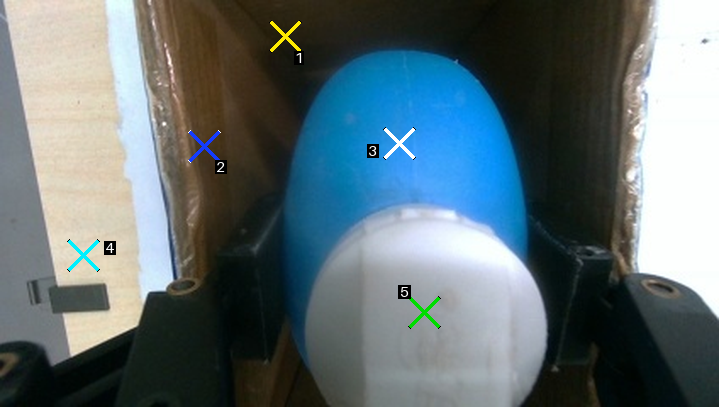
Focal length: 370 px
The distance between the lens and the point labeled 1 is 147 mm.
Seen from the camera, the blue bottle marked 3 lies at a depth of 73 mm.
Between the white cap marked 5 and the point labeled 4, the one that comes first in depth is the white cap marked 5.
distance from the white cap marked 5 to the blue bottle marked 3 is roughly 33 mm
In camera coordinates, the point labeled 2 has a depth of 92 mm.
